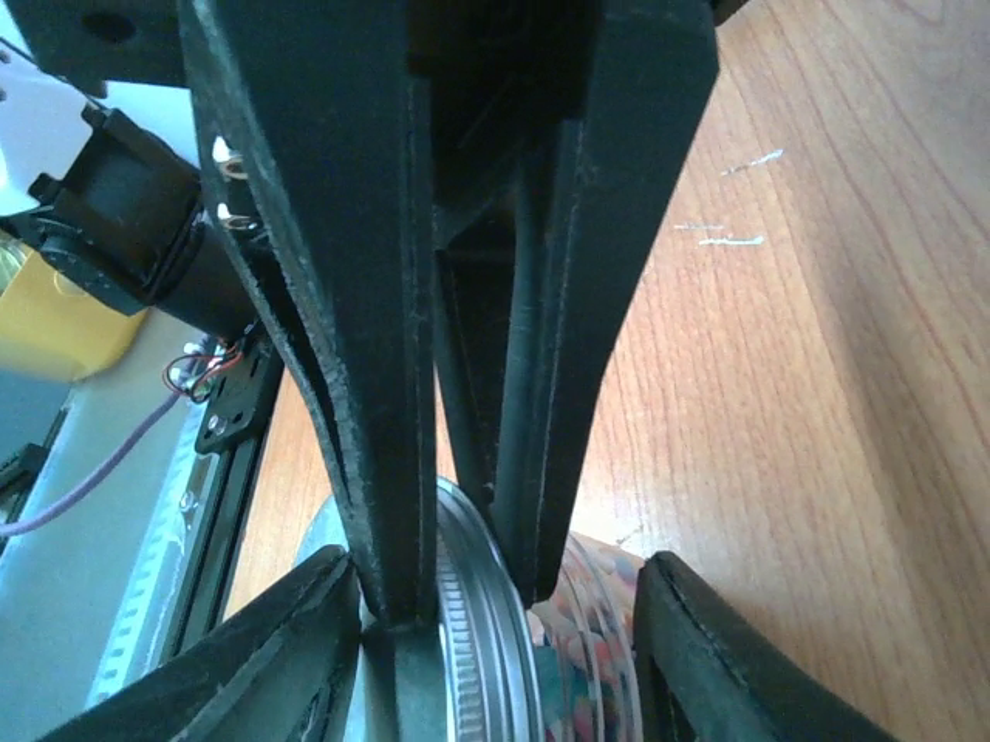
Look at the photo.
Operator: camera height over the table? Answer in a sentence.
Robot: The lens's height over the table is 148 mm.
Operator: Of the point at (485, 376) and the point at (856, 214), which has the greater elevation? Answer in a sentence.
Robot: The one that's higher is the point at (485, 376).
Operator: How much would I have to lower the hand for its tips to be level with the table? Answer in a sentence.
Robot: To bring its tips level with the table, the hand must descend 72 mm.
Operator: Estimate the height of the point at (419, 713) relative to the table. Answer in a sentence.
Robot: The point at (419, 713) is 84 mm above the table.
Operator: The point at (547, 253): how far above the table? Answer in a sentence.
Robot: Relative to the table, the height of the point at (547, 253) is 103 mm.
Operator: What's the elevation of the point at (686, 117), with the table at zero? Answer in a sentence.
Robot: Relative to the table, the height of the point at (686, 117) is 99 mm.
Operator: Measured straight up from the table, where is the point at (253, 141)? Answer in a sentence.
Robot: Measured up from the table, the point at (253, 141) is at 136 mm.
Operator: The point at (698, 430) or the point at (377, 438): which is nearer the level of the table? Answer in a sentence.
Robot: The one that's lower is the point at (698, 430).
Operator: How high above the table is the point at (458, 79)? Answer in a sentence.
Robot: Relative to the table, the height of the point at (458, 79) is 114 mm.
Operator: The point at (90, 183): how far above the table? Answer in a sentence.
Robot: Relative to the table, the height of the point at (90, 183) is 126 mm.
